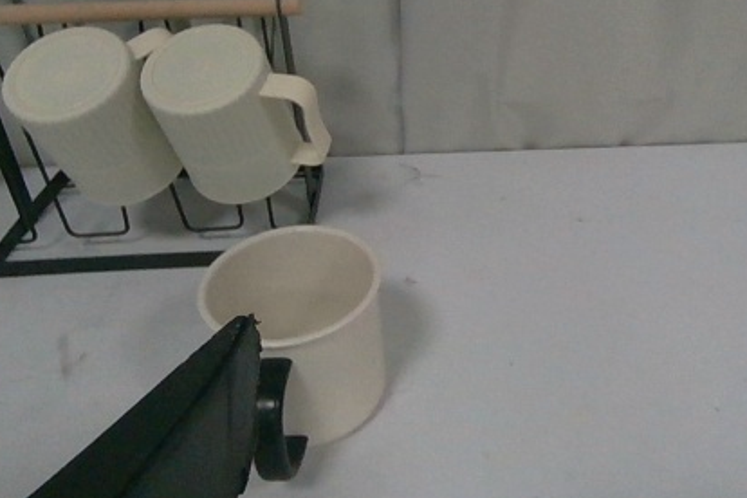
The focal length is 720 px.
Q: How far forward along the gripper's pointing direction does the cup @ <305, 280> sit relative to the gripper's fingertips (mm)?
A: 262 millimeters
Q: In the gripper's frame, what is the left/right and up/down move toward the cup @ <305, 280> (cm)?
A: 10.5 centimeters to the left and 21.1 centimeters down
